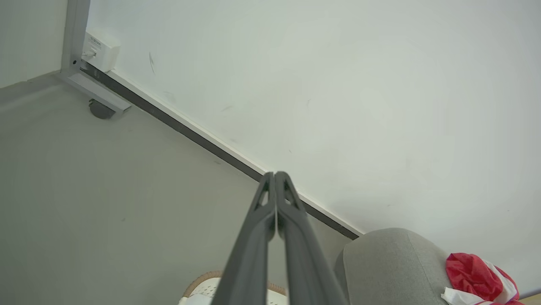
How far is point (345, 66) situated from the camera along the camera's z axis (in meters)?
0.57

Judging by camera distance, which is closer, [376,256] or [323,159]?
[376,256]

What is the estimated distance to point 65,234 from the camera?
0.40m

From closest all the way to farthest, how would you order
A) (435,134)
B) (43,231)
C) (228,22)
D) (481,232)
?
(43,231) < (228,22) < (435,134) < (481,232)

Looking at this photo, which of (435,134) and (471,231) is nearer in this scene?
(435,134)

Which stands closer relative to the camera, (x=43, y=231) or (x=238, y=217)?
(x=43, y=231)

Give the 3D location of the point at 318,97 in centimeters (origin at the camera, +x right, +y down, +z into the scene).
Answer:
(14.7, -20.2, 63.4)

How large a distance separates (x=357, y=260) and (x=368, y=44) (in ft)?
2.08

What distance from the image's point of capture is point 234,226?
2.154ft

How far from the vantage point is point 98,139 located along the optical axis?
0.56 metres

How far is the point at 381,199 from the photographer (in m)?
0.84

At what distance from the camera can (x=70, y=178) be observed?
0.46 metres

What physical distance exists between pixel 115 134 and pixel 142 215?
0.881ft

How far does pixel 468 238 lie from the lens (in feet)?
2.97

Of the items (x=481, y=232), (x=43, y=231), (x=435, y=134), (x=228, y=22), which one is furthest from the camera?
(x=481, y=232)

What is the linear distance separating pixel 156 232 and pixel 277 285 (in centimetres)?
37.7

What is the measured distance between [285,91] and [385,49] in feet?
0.96

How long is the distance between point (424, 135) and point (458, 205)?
393 millimetres

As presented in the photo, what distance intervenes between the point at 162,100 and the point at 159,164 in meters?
0.23

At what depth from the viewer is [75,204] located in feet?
1.43

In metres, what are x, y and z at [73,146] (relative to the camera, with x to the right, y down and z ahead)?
(-0.504, -0.041, 0.502)

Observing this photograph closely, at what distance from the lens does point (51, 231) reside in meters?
0.39

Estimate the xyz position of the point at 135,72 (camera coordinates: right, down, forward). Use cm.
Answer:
(-44.0, -29.1, 64.9)
